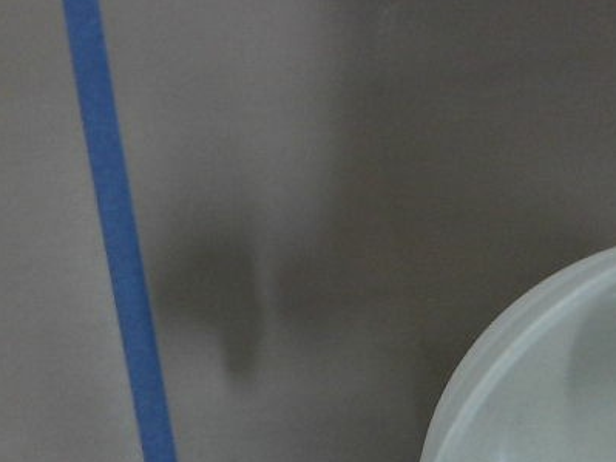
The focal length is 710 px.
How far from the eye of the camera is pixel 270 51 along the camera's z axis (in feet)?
0.628

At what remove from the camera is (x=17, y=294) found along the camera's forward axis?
7.73 inches

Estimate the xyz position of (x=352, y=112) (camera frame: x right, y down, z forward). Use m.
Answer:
(0.012, -0.032, 0.195)

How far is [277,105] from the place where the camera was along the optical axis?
0.193 m

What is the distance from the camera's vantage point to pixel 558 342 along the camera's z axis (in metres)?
0.204

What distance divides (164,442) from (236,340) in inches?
1.46

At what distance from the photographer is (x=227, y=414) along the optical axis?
0.204 meters

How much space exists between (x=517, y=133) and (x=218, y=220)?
0.086m

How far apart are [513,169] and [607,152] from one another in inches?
1.06

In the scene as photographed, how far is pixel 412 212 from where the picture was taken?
199 millimetres

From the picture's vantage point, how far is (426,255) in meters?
0.201

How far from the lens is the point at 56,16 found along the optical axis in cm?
18.8

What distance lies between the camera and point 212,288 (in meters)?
0.199

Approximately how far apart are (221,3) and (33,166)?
0.215 ft

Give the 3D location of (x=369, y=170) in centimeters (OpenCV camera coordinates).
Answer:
(1.7, -1.6, 19.7)

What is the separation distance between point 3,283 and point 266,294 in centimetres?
7.1

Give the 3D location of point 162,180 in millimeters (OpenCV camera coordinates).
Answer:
(-39, -14, 194)

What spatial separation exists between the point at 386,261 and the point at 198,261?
5.2 cm
